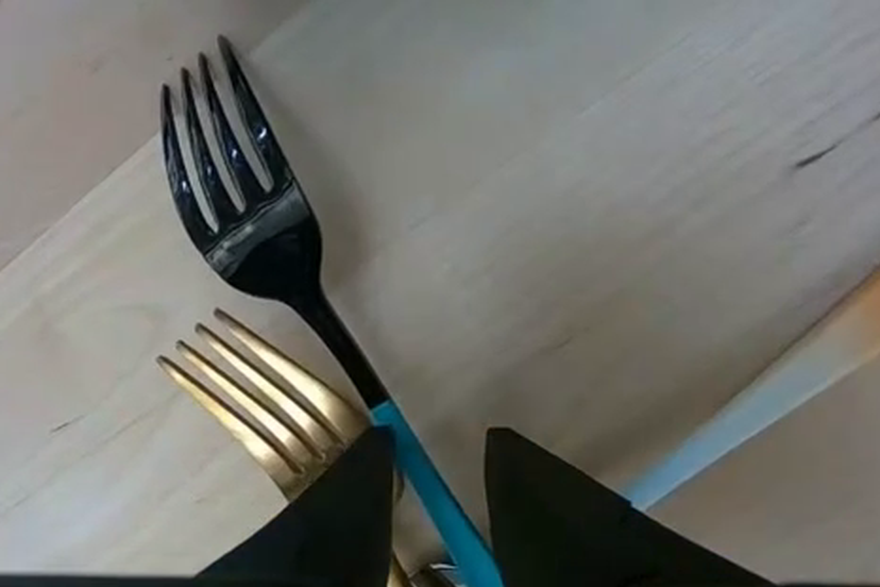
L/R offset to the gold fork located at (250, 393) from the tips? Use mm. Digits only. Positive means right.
-36

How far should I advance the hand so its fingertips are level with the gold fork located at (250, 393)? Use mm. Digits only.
14

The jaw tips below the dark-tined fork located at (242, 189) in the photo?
Yep.

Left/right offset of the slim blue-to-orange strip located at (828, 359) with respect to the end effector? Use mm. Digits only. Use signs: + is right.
+62

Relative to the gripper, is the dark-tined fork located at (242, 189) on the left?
Yep.

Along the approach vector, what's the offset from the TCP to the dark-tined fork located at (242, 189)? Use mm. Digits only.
16

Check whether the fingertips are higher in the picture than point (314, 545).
Yep.

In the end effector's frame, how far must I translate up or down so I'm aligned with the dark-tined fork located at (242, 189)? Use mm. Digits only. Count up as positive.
+44

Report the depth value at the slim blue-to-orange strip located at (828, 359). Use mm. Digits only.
98

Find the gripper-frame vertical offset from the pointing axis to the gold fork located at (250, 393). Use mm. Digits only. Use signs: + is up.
+5

